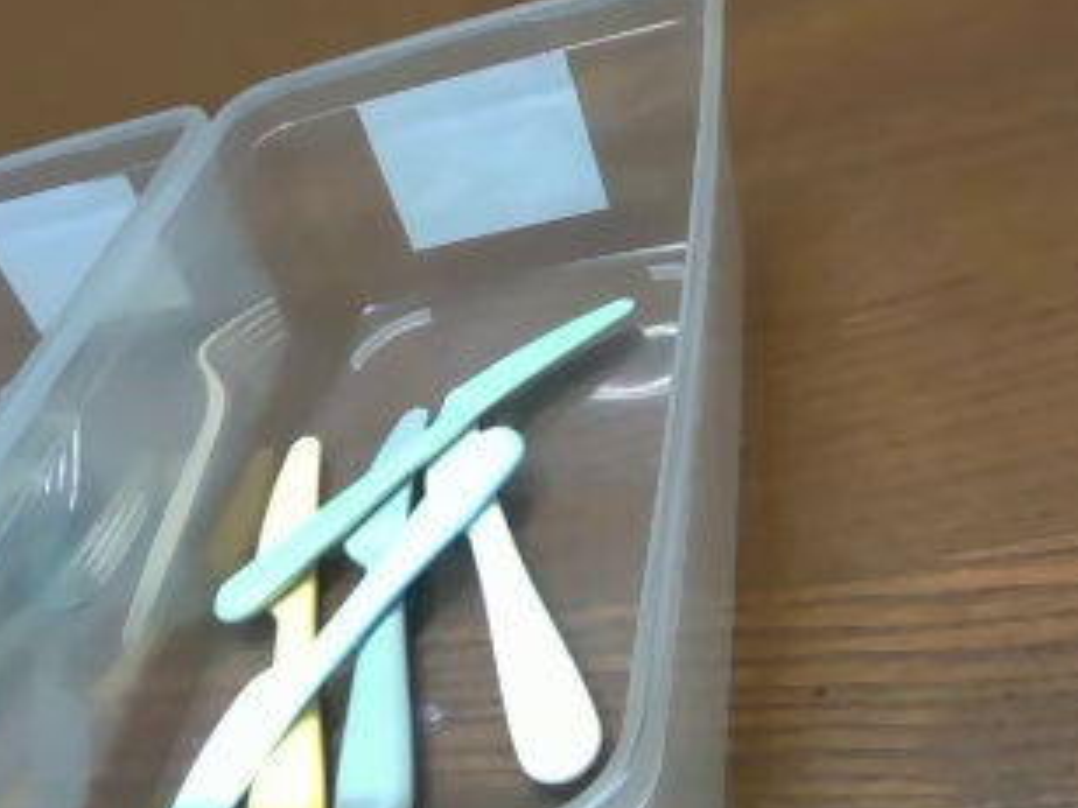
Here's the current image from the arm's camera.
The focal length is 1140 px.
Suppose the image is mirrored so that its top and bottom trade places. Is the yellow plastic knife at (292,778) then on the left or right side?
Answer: left
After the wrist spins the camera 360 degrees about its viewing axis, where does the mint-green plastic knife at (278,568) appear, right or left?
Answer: left
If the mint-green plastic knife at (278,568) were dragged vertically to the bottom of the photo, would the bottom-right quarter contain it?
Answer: no
